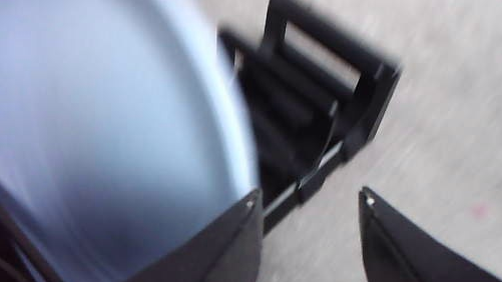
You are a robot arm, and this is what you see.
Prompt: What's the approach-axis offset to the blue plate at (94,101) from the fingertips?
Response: Roughly 96 mm.

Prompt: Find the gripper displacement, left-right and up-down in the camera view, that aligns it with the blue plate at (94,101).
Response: 102 mm to the left, 1 mm up.

